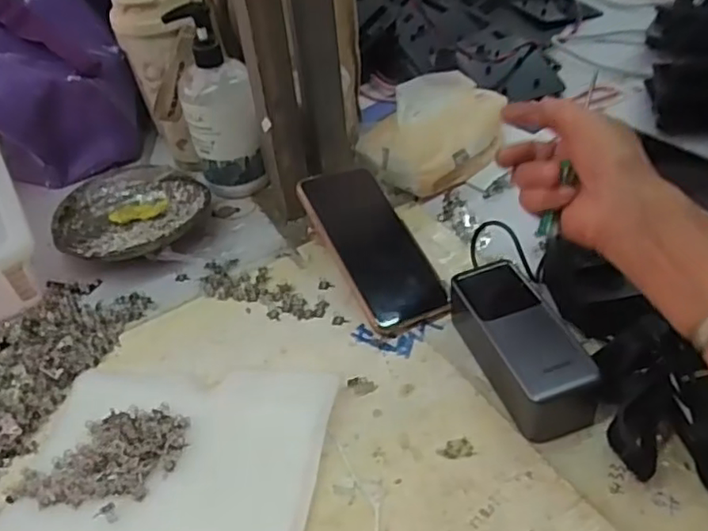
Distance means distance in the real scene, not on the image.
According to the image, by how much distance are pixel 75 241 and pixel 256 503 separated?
1.104 feet

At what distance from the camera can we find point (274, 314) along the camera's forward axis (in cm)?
52.5

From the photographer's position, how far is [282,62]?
1.633 feet

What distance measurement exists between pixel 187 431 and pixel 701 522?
0.335 metres

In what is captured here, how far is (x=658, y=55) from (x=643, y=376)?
0.538 metres

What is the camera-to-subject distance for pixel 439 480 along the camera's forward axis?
15.94 inches

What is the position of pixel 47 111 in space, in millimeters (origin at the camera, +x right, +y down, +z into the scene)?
(-319, -160, 647)

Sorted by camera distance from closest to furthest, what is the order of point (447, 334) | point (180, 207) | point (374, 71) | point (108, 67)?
point (447, 334) → point (180, 207) → point (108, 67) → point (374, 71)

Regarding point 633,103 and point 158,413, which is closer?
point 158,413

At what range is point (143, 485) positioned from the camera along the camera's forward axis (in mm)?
414

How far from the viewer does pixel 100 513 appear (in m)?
0.401

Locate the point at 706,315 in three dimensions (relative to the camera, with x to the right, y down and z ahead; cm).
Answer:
(19.5, 2.7, 34.4)

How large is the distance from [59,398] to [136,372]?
0.061 meters

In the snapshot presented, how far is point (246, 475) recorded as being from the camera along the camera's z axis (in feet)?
1.333

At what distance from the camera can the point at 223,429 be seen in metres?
0.434

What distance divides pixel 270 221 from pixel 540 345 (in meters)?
0.304

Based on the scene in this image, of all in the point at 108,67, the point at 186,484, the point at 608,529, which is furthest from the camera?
the point at 108,67

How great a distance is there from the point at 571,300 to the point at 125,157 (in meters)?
0.513

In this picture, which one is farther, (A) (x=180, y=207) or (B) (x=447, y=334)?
(A) (x=180, y=207)

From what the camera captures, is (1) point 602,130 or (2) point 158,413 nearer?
(1) point 602,130

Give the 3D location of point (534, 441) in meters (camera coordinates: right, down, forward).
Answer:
(0.122, 0.118, 0.419)

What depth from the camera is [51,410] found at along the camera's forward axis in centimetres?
47.5

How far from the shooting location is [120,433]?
1.442 ft
